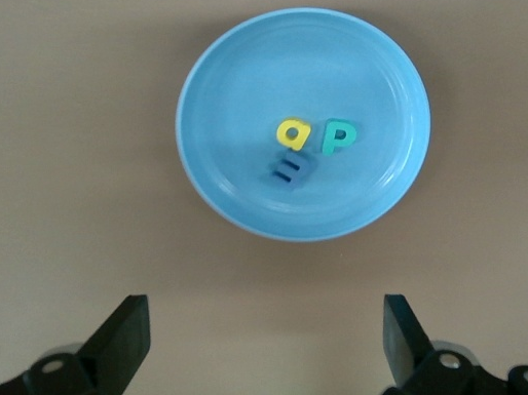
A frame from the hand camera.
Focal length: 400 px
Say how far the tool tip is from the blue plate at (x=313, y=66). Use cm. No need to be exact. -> 20
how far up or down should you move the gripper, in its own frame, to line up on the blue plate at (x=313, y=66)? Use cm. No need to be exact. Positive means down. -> -12
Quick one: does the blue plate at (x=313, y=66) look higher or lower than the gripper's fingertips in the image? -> higher
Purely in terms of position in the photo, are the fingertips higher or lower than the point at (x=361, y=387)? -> higher
